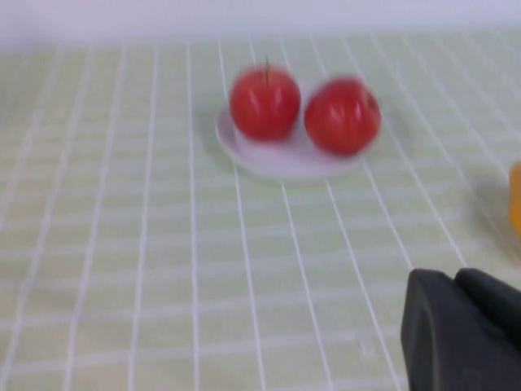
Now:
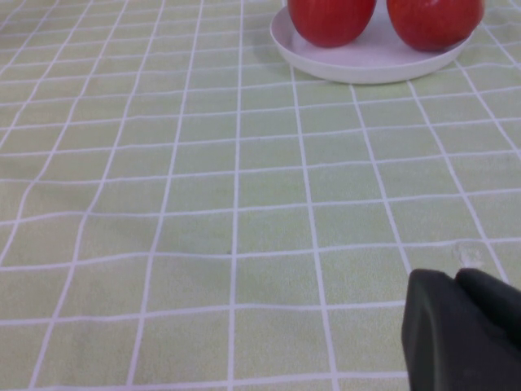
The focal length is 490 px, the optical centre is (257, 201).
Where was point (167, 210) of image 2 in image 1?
[141, 311]
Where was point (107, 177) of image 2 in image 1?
[87, 279]
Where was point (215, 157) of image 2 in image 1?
[175, 255]
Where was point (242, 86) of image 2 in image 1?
[194, 181]
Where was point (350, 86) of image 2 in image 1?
[281, 183]
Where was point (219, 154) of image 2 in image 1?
[179, 251]
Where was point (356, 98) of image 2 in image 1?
[286, 194]
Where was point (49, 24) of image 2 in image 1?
[12, 106]
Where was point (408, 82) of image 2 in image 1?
[326, 181]
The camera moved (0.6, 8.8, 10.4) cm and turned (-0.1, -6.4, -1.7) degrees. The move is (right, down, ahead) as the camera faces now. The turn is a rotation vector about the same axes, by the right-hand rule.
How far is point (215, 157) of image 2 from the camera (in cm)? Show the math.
In image 1: (175, 255)
Lens distortion: small
With the camera's turn undone = (175, 255) rotated by (0.1, 6.4, 1.7) degrees = (229, 252)
Parallax in y = 252 - 157 = 95 px
Pixels from centre = 252 - 201 = 51 px
Depth = (focal length · move down - pixels from centre · move ahead) / parallax = (490 · 8.8 - 51 · 10.4) / 95 = (4312 - 530.4) / 95 = 3781.6 / 95 = 39.8 cm
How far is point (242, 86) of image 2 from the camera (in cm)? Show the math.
In image 1: (194, 181)
Lens distortion: small
With the camera's turn undone = (194, 181) rotated by (0.1, 6.4, 1.7) degrees = (250, 179)
Parallax in y = 179 - 86 = 93 px
Pixels from centre = 179 - 201 = -22 px
Depth = (focal length · move down - pixels from centre · move ahead) / parallax = (490 · 8.8 - (-22) · 10.4) / 93 = (4312 - (-228.8)) / 93 = 4540.8 / 93 = 48.8 cm
